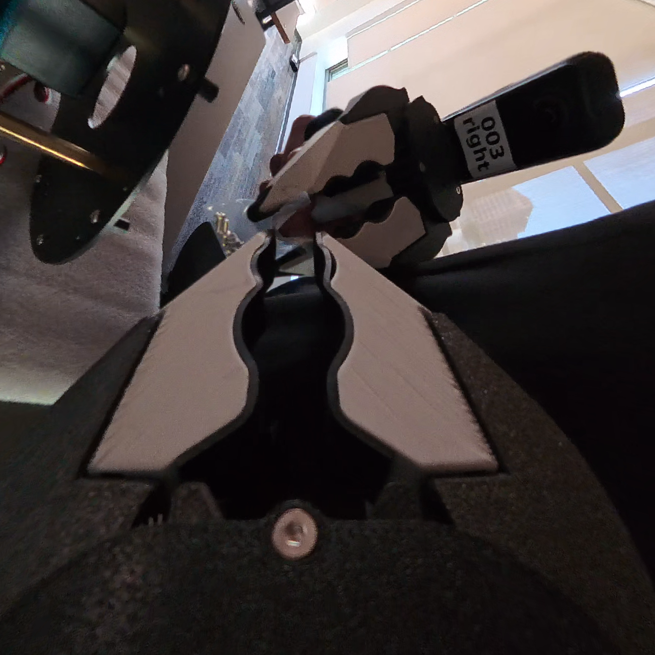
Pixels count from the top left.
[request] How much is the distance from the spot at (616,261) to the spot at (276,419)?
Options: 15.2 cm | 23.6 cm
[reply] 23.6 cm
[request] Give the depth of the spot at (148,62) relative to the camera.
Options: 7.8 cm | 4.6 cm | 22.3 cm | 13.2 cm
[reply] 13.2 cm
[request] The spot at (467,224) or the spot at (273,413), which one's closer?
Options: the spot at (273,413) | the spot at (467,224)
[reply] the spot at (273,413)
[request] What depth does the camera see the spot at (484,400) at?
Options: 7.9 cm | 4.7 cm
[reply] 7.9 cm
